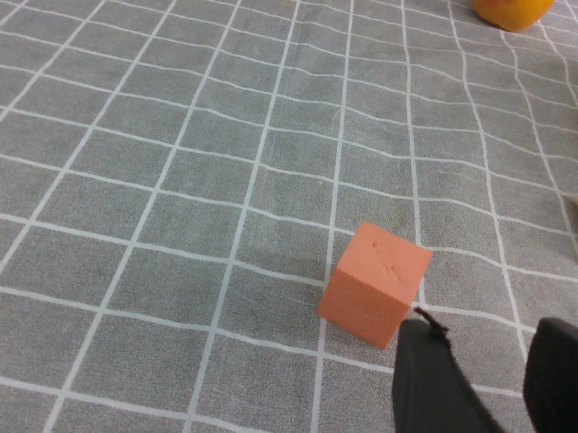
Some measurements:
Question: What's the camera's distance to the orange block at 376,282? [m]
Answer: Approximately 0.227 m.

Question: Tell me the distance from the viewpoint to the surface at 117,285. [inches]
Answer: Approximately 9.4 in.

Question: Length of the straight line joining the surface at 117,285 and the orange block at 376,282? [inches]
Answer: Approximately 4.4 in.

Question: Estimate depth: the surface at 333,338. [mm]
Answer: Approximately 243 mm.

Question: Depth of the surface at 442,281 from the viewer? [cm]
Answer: Approximately 28.4 cm.

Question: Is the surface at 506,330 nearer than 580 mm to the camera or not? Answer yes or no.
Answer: Yes.

